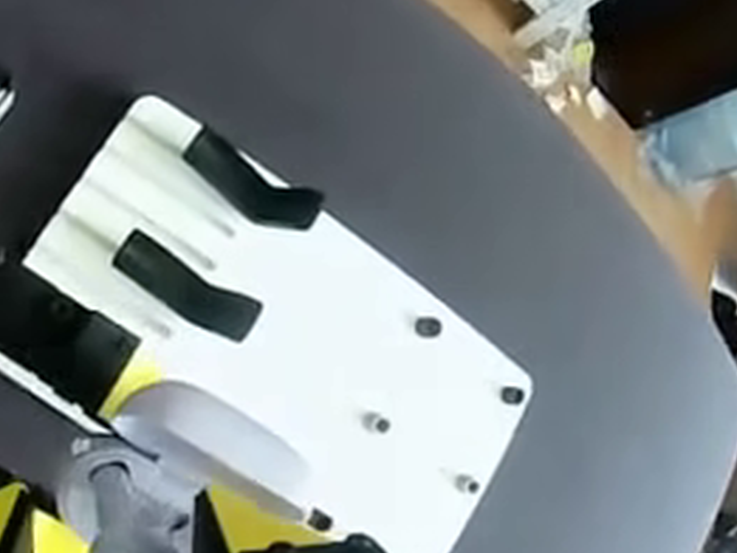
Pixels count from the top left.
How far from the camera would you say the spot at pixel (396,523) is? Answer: 327 millimetres
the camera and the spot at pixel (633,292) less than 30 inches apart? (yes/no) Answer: yes
